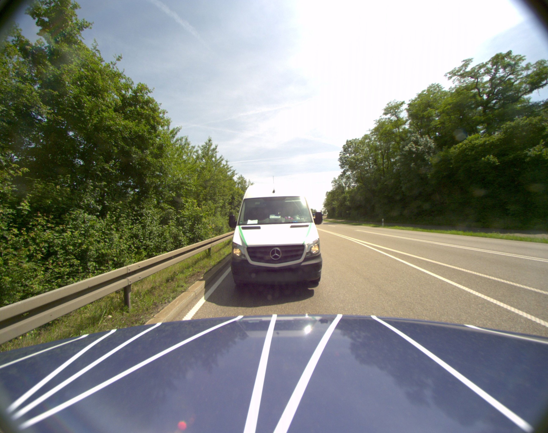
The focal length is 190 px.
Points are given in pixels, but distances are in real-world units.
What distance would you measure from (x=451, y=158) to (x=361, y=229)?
11.4 meters

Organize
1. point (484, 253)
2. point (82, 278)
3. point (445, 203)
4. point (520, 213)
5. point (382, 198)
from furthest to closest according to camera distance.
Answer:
1. point (382, 198)
2. point (445, 203)
3. point (520, 213)
4. point (484, 253)
5. point (82, 278)

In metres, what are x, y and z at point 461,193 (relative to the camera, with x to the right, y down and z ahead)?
(23.33, -3.20, 24.16)

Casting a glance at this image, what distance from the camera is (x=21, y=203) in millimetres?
4276

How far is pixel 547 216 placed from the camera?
14.6 m

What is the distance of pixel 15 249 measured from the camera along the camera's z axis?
3.47m

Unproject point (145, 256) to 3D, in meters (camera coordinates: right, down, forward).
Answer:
(-4.53, 1.33, 6.70)

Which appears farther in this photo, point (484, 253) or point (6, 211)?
point (484, 253)

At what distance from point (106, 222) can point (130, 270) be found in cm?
183

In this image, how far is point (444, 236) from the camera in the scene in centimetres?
1309

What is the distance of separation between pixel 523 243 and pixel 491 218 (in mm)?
11772

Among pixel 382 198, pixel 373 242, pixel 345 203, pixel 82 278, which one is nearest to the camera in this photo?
pixel 82 278

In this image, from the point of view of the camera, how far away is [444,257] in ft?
22.8

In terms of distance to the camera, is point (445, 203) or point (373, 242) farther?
point (445, 203)

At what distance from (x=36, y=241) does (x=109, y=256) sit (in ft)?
4.97

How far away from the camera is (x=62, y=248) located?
429cm

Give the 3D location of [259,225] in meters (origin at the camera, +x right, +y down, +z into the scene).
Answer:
(-0.44, 0.19, 5.52)

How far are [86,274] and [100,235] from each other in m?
1.05

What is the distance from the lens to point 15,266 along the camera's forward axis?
3090mm

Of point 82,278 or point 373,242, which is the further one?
point 373,242

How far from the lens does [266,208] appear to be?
5.82 meters

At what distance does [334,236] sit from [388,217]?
84.2 ft

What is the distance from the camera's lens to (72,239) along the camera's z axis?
4323 mm
